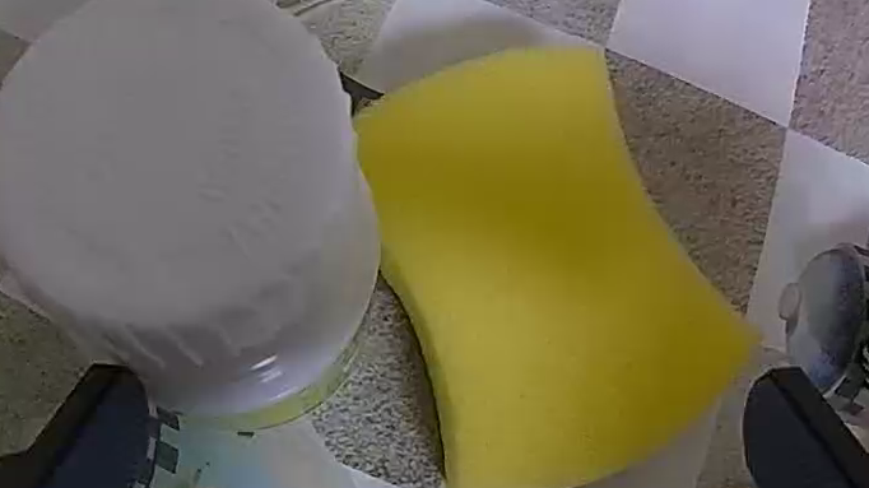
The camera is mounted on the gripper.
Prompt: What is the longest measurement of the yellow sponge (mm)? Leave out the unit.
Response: 99

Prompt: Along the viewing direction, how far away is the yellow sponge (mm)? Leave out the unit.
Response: 161

